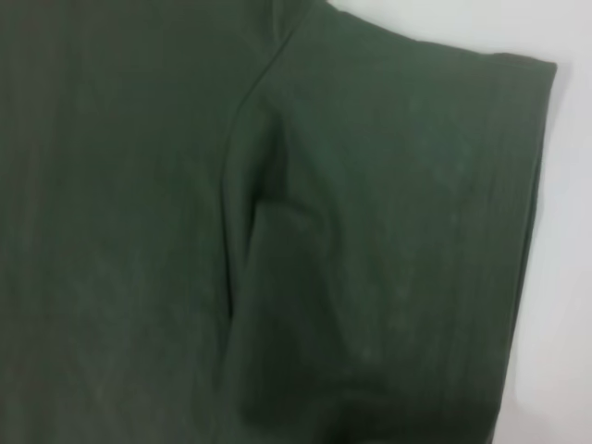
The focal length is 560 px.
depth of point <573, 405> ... 192mm
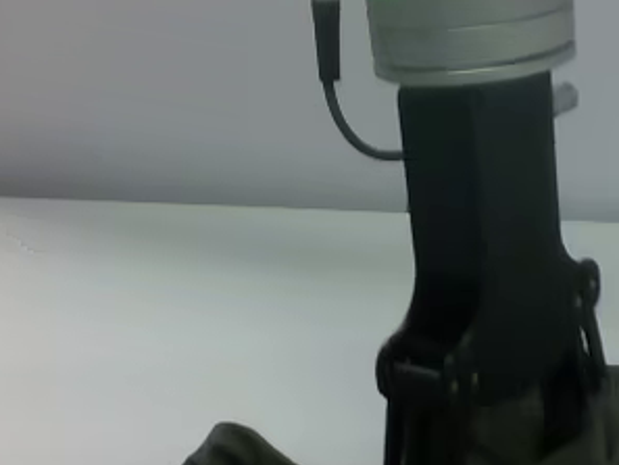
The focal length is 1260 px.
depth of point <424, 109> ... 404mm
